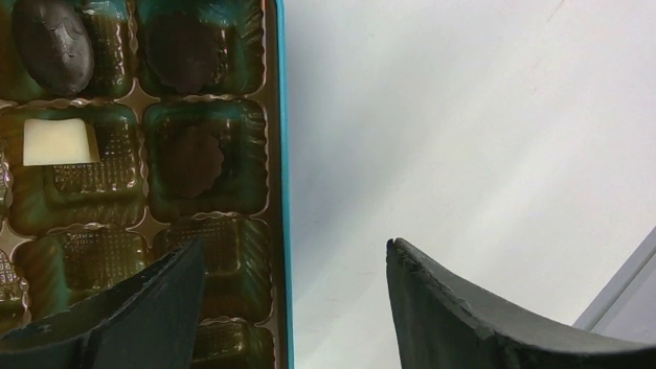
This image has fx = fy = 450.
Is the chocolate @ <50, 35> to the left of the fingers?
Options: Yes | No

Yes

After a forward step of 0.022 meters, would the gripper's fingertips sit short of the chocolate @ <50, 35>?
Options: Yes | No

Yes

